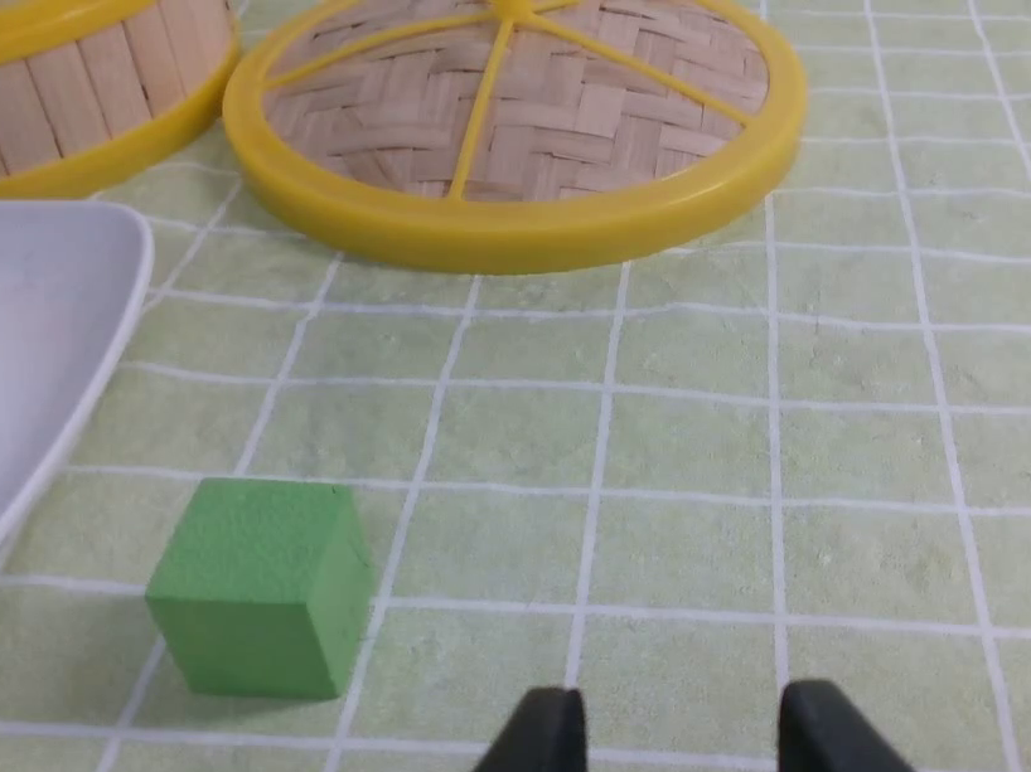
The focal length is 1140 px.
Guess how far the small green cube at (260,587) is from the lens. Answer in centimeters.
The camera is 23.8 cm from the small green cube at (260,587).

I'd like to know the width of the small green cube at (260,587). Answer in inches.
The small green cube at (260,587): about 2.1 in.

